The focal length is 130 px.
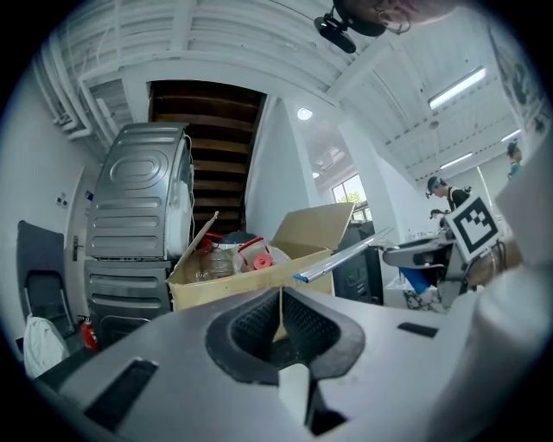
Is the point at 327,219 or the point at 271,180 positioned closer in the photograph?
the point at 327,219

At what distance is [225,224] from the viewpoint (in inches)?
88.37

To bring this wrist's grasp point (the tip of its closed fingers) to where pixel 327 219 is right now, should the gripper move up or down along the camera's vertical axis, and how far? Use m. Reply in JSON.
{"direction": "up", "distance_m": 0.059}

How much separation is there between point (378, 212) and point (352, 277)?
0.684m

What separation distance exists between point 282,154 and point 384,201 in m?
1.072

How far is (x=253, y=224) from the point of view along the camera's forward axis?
194.1 centimetres

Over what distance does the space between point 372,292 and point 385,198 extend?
94.4 centimetres

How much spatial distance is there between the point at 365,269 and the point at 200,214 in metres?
2.315

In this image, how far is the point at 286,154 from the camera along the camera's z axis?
3.439 ft

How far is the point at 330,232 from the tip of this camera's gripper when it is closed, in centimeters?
48.5

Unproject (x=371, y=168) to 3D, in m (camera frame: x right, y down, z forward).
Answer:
(0.971, -0.542, 1.128)

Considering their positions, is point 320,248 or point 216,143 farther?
point 216,143

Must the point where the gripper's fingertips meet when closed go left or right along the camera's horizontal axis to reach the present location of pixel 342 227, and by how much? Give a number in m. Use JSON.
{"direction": "right", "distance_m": 0.263}

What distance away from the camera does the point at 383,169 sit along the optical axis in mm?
1106

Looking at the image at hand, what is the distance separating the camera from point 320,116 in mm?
1294

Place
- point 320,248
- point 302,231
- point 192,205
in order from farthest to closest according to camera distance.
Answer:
point 192,205 → point 302,231 → point 320,248

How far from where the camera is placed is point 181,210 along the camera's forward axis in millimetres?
638

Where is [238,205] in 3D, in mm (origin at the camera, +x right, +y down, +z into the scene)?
(-625, -240, 2018)

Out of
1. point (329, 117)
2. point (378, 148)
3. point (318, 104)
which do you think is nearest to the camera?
point (318, 104)

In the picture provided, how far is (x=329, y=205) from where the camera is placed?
26.30 inches

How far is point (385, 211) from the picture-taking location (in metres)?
1.028

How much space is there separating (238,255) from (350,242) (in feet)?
3.224

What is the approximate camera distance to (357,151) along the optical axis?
1.246 meters

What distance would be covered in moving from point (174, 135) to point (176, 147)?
104 millimetres

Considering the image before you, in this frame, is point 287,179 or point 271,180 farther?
point 271,180

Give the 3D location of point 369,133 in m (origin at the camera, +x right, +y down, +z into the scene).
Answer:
(1.497, -1.428, 1.622)

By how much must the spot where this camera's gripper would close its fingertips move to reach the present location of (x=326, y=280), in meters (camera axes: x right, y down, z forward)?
(0.172, 0.166, 0.331)
